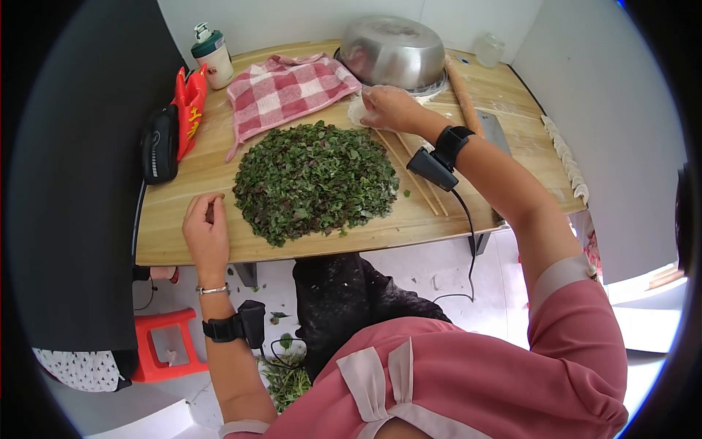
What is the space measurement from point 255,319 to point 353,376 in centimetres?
16.0

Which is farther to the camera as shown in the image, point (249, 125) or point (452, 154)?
point (249, 125)

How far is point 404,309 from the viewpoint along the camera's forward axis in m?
0.45

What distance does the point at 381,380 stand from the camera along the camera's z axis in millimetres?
209

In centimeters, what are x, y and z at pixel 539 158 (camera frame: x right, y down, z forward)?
(46.7, -15.0, 39.3)

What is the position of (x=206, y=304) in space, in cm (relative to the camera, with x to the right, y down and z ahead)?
(-20.2, 12.0, 25.5)

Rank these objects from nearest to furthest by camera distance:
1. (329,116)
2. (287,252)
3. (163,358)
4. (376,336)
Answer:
(287,252) → (376,336) → (329,116) → (163,358)

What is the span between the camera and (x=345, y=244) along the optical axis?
0.33 m

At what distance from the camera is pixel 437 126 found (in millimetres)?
285

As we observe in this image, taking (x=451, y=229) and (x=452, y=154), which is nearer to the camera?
(x=452, y=154)

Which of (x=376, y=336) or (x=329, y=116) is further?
(x=329, y=116)

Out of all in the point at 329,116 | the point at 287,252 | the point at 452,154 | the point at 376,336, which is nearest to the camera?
the point at 452,154

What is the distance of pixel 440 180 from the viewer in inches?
11.90

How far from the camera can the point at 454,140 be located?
10.57 inches

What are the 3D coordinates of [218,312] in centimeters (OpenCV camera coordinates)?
(-18.4, 13.0, 25.7)

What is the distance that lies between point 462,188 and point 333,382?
14.10 inches

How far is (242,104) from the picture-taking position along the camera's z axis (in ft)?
1.29

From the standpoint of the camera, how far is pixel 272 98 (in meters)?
0.40

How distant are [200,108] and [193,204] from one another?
0.643ft

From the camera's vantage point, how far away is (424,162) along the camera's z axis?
0.30 m

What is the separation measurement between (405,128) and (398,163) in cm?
7.1

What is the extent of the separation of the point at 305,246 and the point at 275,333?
80.6 centimetres

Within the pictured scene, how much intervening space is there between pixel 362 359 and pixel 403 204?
238 millimetres
